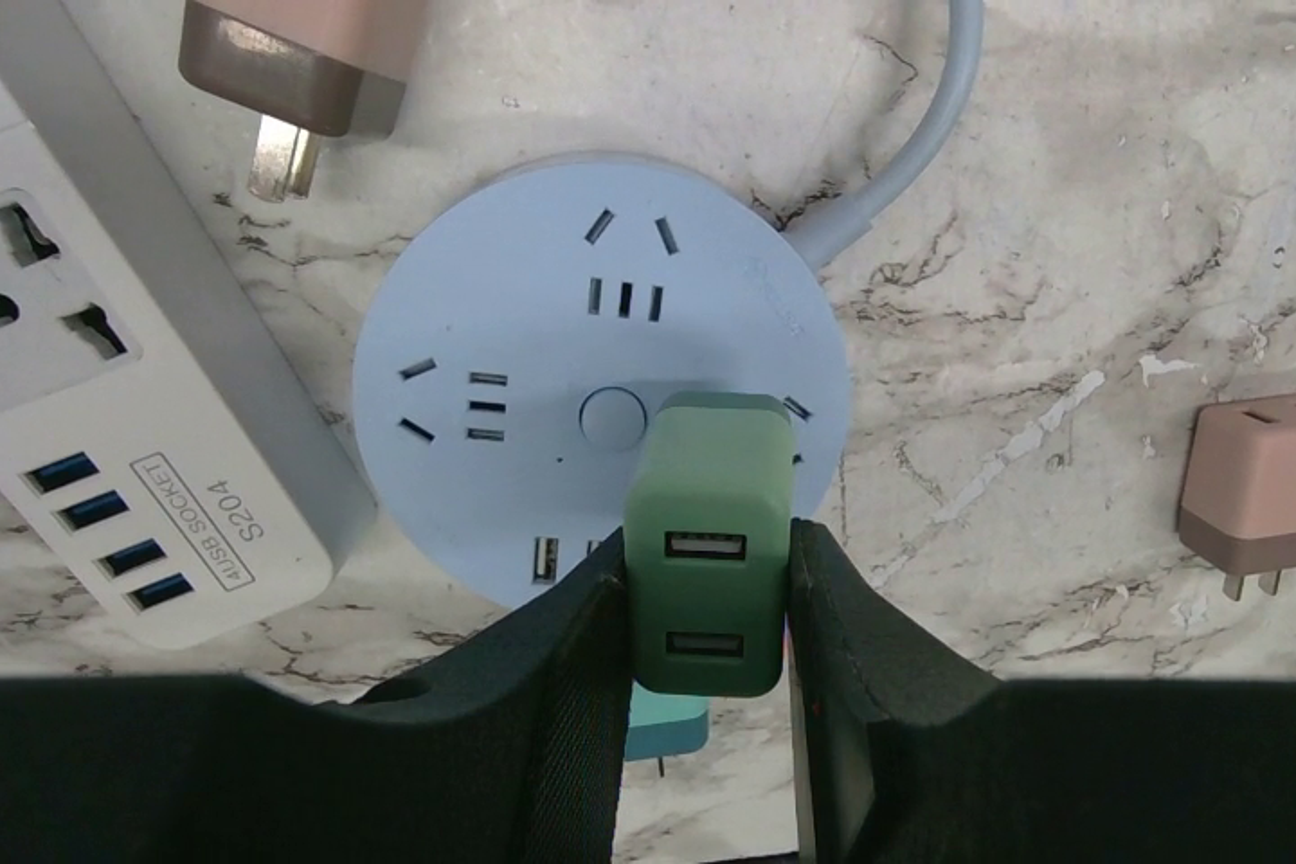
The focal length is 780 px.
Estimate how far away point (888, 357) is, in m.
0.209
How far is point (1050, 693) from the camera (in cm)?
3.4
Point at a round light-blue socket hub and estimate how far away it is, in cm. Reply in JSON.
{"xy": [521, 360], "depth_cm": 16.6}
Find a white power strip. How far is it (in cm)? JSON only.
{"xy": [126, 416], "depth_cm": 15.3}
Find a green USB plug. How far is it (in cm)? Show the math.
Pixel: (704, 540)
Endpoints: (626, 539), (788, 548)
Apparent size = sqrt((788 - 626)**2 + (548 - 539)**2) = 162 px
Real size ~ 2.5 cm
Distance from the camera = focal length * real size / apparent size = 780 * 2.5 / 162 = 12.0 cm
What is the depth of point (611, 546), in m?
0.128
